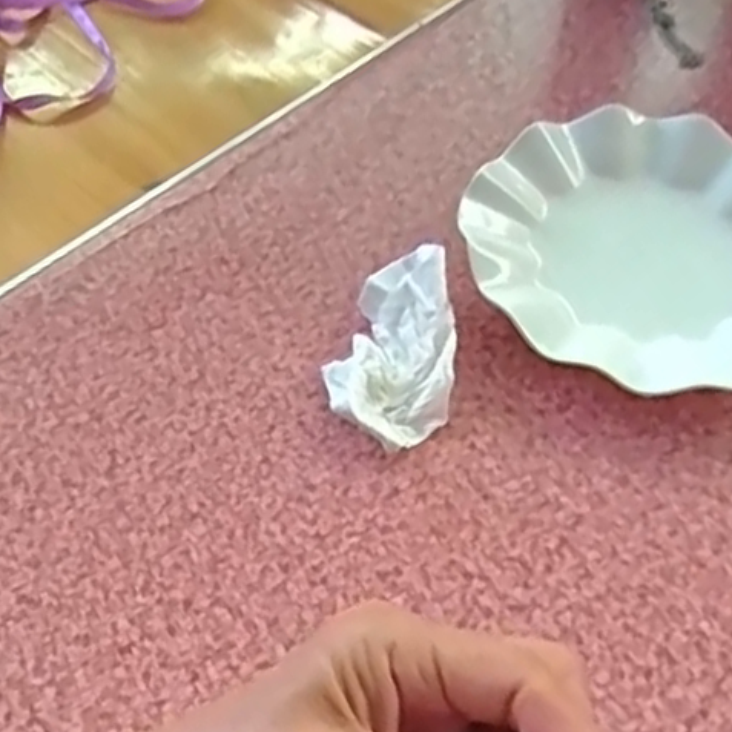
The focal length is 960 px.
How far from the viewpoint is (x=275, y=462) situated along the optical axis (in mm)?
444

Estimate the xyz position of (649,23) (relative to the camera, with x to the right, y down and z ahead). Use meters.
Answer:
(0.183, -0.221, 0.623)

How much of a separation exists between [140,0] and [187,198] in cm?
23.1

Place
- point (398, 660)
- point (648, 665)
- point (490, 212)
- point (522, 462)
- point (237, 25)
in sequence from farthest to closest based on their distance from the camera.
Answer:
point (237, 25) > point (490, 212) > point (522, 462) > point (648, 665) > point (398, 660)

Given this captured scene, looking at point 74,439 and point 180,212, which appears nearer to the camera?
point 74,439

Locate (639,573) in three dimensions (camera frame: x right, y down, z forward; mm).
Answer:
(116, 88, 415)

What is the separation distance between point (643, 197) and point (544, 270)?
0.250 ft

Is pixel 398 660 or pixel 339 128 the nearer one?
pixel 398 660

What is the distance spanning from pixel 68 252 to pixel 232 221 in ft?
0.297

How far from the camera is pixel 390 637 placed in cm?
25.5

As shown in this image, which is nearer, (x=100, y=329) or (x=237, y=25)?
(x=100, y=329)

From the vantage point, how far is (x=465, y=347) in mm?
480

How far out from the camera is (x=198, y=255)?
511 mm

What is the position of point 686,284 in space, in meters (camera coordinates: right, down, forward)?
(0.164, -0.042, 0.496)

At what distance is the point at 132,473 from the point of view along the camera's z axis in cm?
44.0

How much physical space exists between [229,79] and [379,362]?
31.8 cm

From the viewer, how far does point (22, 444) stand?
447 millimetres

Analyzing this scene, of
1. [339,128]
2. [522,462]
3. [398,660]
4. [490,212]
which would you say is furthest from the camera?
[339,128]

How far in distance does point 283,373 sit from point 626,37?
1.086 feet

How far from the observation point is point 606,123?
1.768 feet

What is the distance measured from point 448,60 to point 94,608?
0.387 m

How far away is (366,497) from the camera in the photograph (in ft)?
1.426

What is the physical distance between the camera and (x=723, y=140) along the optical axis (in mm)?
536
